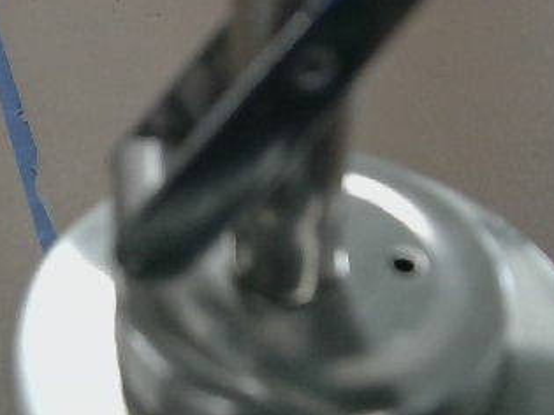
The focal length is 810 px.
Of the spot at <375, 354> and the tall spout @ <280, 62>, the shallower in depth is the tall spout @ <280, 62>.
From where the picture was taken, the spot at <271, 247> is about one hundred fifty-two millimetres away.
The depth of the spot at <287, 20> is one hundred twenty-five millimetres.
